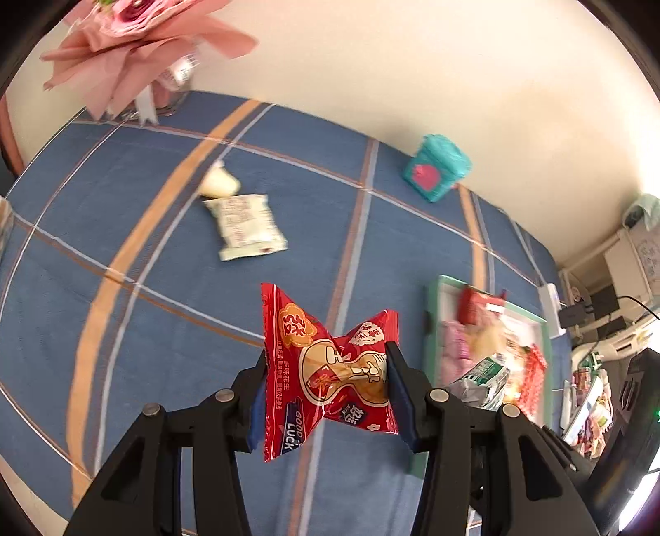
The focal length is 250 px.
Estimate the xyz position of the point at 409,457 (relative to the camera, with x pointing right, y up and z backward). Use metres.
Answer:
(0.084, -0.182, -0.209)

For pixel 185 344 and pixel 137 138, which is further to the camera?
pixel 137 138

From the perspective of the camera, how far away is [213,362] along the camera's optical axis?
195 millimetres

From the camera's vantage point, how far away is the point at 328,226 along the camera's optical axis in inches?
11.24

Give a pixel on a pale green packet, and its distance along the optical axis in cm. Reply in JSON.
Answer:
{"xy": [245, 227], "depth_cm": 23.4}

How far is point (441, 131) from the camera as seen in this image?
1.191 feet

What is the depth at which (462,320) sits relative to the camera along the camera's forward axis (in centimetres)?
28.0

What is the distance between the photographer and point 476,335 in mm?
249

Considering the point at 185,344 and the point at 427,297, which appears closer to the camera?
the point at 185,344

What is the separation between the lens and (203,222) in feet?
0.79

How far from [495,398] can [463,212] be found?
0.36m

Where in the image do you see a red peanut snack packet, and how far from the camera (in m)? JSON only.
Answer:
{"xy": [330, 366], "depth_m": 0.092}

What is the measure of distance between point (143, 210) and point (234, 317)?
168 millimetres

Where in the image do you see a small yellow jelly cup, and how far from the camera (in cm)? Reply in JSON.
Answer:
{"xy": [218, 185], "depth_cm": 23.4}

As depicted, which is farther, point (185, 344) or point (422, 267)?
point (422, 267)

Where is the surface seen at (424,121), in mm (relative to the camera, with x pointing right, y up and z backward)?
(168, 283, -356)

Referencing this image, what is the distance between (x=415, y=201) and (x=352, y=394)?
339 millimetres

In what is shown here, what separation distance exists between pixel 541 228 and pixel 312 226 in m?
0.60

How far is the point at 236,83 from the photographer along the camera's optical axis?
0.33 meters

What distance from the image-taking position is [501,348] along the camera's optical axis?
213mm
